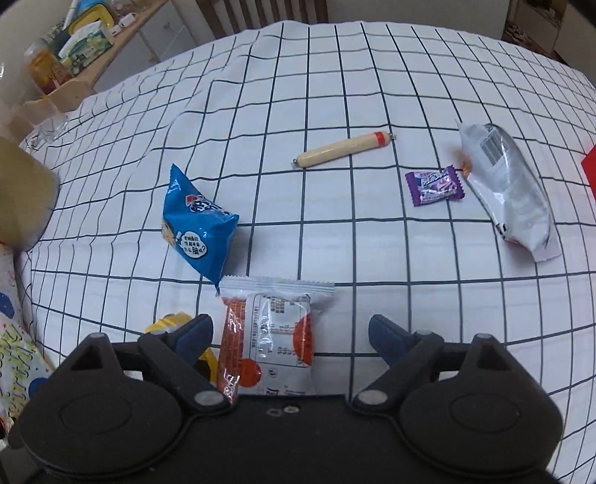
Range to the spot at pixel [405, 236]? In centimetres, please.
approx. 19.1 cm
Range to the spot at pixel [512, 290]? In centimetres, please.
approx. 16.0 cm
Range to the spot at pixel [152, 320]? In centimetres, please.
approx. 20.7 cm
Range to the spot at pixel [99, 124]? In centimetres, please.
approx. 34.3 cm
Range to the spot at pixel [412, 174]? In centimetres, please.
approx. 20.1 cm
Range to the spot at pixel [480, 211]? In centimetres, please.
approx. 18.4 cm
